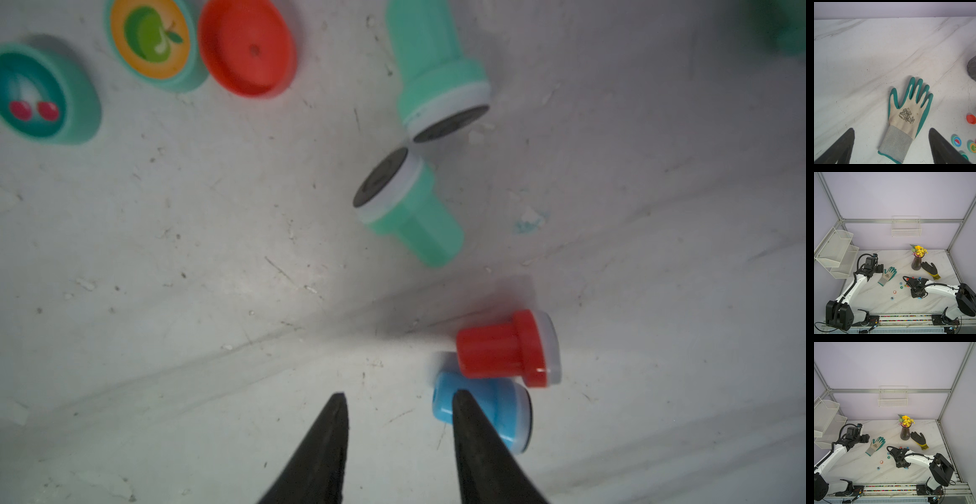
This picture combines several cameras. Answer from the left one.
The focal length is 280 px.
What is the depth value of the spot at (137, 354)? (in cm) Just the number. 12.1
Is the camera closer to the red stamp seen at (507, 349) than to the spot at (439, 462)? Yes
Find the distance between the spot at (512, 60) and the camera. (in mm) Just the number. 92
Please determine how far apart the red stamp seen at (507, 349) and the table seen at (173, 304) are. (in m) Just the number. 0.132
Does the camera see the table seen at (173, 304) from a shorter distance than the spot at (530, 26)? No
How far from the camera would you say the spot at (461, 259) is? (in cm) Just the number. 11.2
